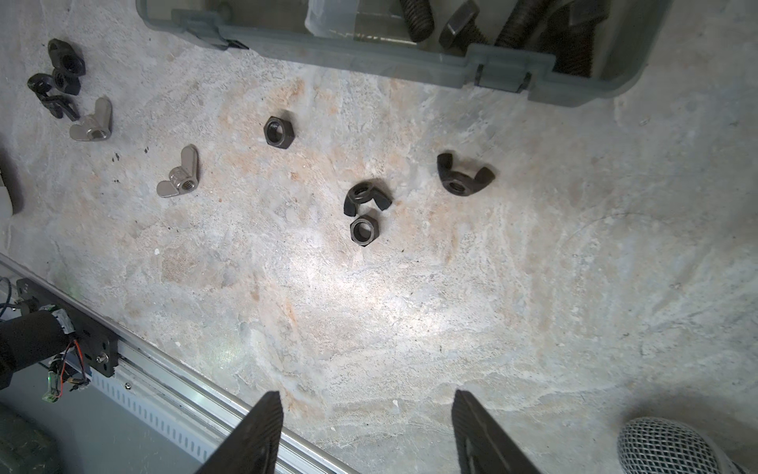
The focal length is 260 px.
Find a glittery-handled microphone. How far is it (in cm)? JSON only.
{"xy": [672, 447], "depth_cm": 15.4}
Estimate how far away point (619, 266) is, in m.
0.170
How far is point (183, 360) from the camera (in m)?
0.336
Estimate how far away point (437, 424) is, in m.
0.239
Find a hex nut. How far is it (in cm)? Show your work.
Location: (278, 130)
Edge pixels: (263, 127), (294, 138)
Span in the image = sqrt((294 - 263)^2 + (138 - 127)^2) = 33 px
Physical span ≈ 2.6 cm
Distance = focal length * physical span / span in the image = 260 * 2.6 / 33 = 20.5 cm
